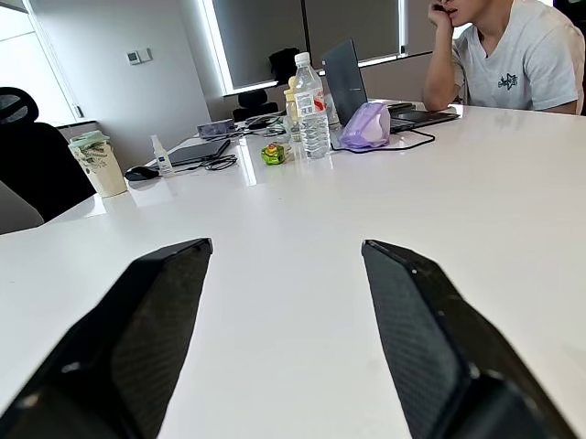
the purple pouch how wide 11.0 centimetres
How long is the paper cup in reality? 15.8 centimetres
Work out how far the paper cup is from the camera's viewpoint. 67.1 centimetres
